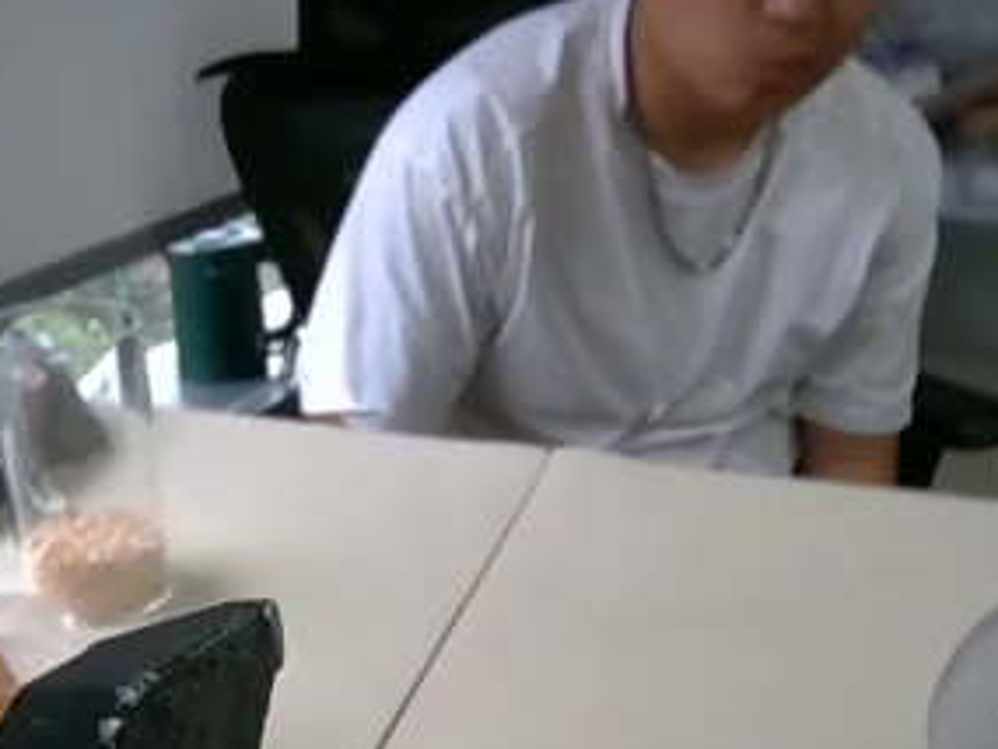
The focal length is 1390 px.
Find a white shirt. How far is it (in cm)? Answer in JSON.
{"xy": [506, 295], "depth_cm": 97.6}
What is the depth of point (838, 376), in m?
1.00
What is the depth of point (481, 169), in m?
0.93
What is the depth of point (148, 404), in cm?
58.5
